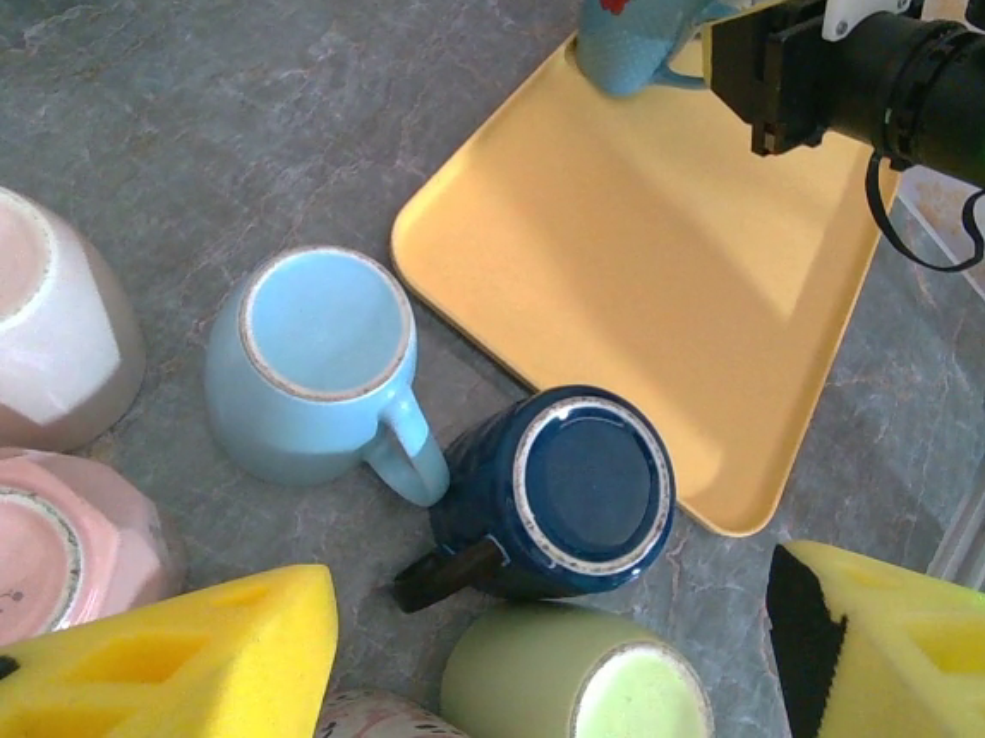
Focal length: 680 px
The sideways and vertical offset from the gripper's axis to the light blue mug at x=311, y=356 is 7.9 centimeters left and 3.4 centimeters down.
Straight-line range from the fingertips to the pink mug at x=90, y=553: 14.5 centimeters.
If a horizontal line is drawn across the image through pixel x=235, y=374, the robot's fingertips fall below it.
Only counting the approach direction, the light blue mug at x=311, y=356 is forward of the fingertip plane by 12.7 centimeters.
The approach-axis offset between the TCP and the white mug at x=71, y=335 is 12.0 centimeters.
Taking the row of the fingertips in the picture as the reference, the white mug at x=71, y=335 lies above it.
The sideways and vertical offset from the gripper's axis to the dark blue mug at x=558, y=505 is 0.4 centimeters right and 10.3 centimeters down.
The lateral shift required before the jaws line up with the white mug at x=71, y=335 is 15.3 centimeters left.
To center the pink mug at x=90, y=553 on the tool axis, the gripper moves 12.0 centimeters left and 5.7 centimeters down.
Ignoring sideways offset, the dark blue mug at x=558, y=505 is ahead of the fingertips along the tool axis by 13.5 centimeters.
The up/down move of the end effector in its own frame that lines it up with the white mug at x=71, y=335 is 2.3 centimeters down.
